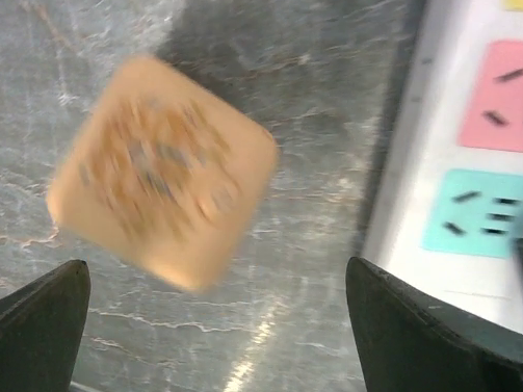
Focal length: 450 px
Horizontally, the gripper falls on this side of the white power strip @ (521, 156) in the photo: left
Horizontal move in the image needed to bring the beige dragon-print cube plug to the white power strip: right.
